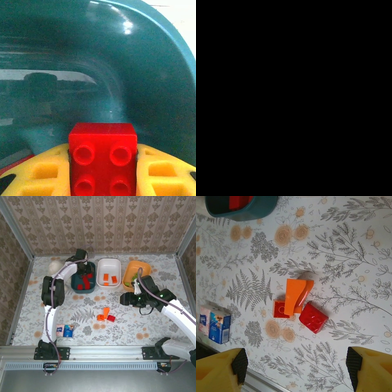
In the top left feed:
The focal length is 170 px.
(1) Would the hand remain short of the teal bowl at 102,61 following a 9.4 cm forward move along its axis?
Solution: No.
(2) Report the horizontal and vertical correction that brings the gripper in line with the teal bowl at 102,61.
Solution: Left 0.0 cm; up 4.0 cm.
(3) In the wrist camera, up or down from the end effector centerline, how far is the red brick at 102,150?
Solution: Up 1.3 cm.
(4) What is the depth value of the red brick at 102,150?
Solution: Around 7.9 cm.
